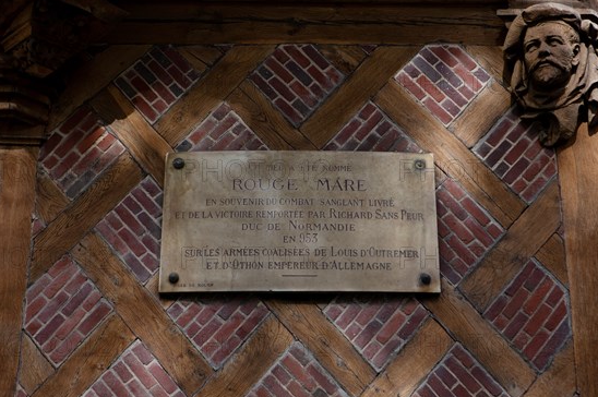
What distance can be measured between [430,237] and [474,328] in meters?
0.51

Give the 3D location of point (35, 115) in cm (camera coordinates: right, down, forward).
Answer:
(-141, -45, 517)

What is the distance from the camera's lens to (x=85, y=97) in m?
5.28

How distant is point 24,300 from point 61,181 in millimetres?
660

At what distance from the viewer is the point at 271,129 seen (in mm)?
5167

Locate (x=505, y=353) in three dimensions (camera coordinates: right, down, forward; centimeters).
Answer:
(101, 76, 472)

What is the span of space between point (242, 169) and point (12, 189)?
47.7 inches

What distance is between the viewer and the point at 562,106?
5.15 m

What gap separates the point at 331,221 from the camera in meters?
4.93

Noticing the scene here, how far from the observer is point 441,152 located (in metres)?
5.14

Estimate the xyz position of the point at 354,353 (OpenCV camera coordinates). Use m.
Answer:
(0.27, 0.76, 4.71)

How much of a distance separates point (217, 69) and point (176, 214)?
34.9 inches

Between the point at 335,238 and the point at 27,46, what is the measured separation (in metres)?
1.88

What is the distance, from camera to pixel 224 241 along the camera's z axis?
4882 mm

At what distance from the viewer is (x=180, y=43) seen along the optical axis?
537 centimetres

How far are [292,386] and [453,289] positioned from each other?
942 mm

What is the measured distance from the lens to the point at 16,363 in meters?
4.72

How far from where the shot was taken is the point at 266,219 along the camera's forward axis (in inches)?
194
